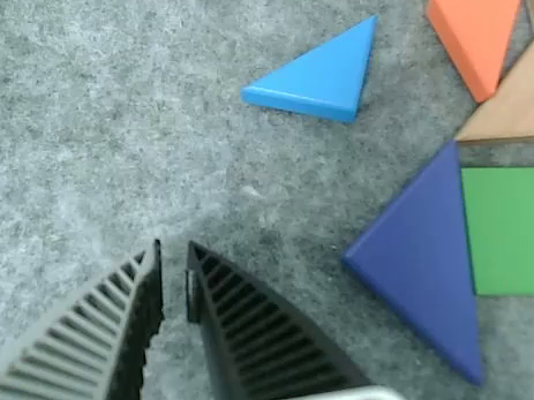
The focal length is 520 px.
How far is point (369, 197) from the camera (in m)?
0.158
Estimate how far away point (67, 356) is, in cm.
9.0
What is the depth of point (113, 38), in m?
0.167
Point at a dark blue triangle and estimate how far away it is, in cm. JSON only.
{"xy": [426, 255], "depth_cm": 14.3}
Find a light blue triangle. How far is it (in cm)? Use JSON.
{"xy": [315, 81], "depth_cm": 15.4}
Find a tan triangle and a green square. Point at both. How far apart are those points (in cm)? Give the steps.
Tan triangle: at (527, 105), depth ≈ 15.0 cm
Green square: at (527, 229), depth ≈ 14.6 cm
Offset across the image ≈ 3.5 cm
Depth offset = 15.0 − 14.6 = 0.4 cm
Distance = √(offset across the image² + depth offset²) = √(3.5² + 0.4²) = 3.5 cm
